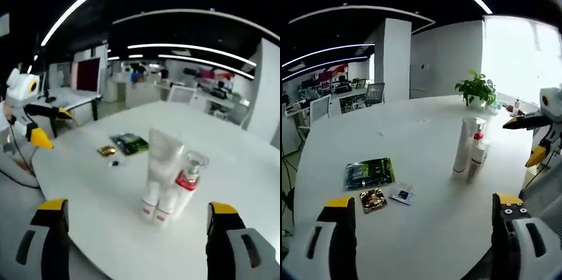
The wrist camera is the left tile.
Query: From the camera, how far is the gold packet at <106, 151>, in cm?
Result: 44.0 cm
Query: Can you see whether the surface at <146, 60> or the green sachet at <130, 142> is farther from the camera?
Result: the surface at <146, 60>
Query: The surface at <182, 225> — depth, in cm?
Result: 21.9 cm
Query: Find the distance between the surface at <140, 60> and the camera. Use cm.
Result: 422.3 cm
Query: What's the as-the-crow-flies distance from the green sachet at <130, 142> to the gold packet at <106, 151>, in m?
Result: 0.109 m
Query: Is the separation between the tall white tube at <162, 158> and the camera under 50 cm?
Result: yes
